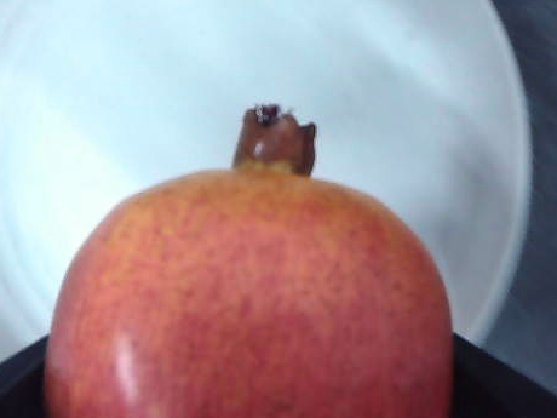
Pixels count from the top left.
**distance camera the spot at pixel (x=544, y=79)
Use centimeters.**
18.2 cm

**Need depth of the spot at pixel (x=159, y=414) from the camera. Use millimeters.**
73 mm

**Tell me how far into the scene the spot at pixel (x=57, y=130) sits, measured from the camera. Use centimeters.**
19.9 cm

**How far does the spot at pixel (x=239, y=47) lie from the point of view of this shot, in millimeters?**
191 mm

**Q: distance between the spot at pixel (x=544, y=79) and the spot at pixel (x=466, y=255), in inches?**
2.5 in

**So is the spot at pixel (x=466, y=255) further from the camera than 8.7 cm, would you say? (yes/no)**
yes

